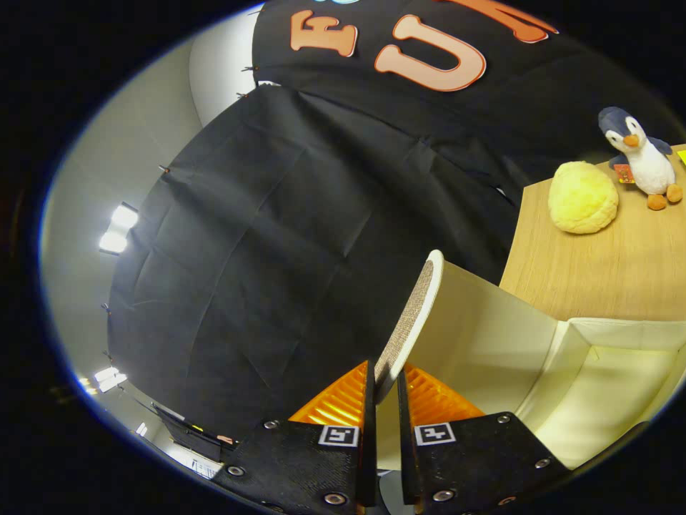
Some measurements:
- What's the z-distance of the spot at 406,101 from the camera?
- 64.4 cm.
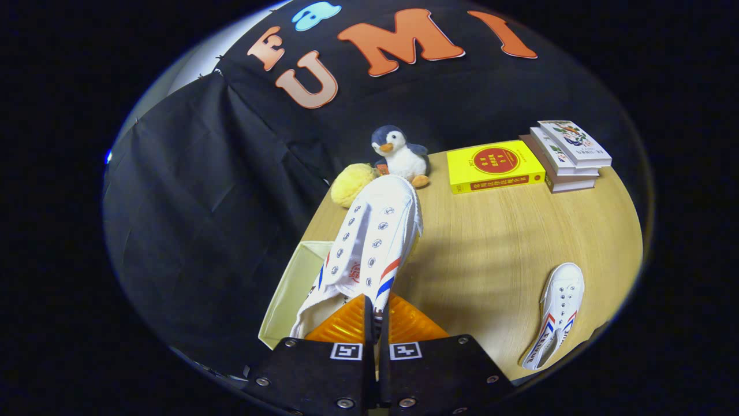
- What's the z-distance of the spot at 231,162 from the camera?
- 75.5 cm.
